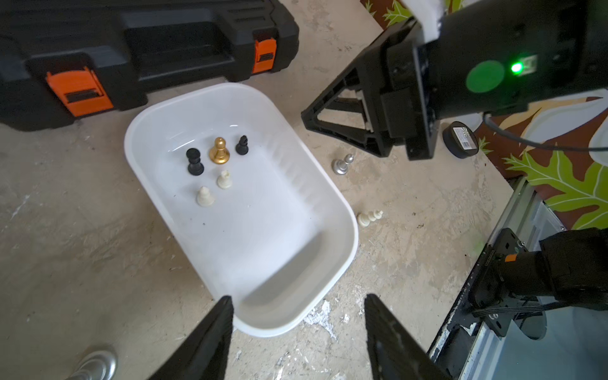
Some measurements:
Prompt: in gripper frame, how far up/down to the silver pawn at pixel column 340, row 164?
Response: 3.6cm down

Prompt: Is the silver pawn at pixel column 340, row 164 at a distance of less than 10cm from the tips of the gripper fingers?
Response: No

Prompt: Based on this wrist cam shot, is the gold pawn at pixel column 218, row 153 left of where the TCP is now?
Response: Yes

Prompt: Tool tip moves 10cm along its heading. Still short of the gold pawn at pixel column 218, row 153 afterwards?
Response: Yes

